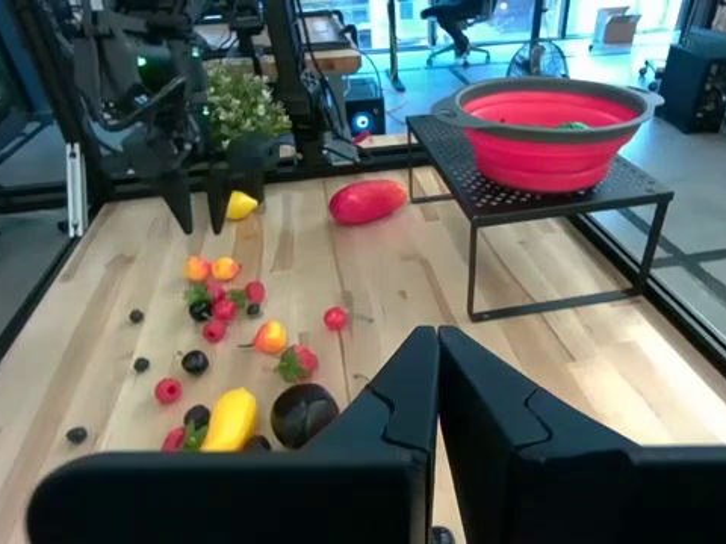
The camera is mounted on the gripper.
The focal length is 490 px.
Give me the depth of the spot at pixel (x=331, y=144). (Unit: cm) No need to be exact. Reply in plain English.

The depth of the spot at pixel (x=331, y=144) is 93 centimetres.

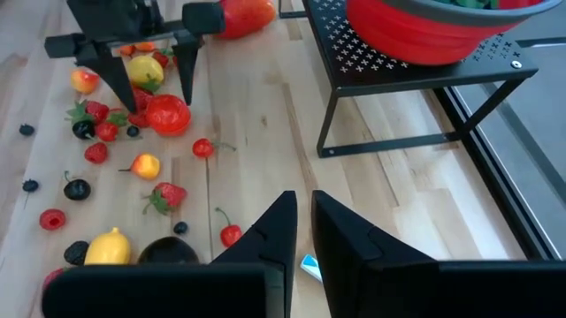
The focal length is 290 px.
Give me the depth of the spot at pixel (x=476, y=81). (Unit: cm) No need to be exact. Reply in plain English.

The depth of the spot at pixel (x=476, y=81) is 29 centimetres.

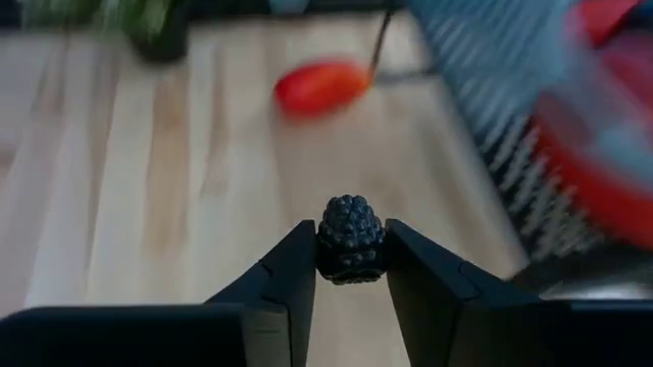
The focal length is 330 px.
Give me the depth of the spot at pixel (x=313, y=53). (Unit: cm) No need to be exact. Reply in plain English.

The depth of the spot at pixel (x=313, y=53) is 46 centimetres.

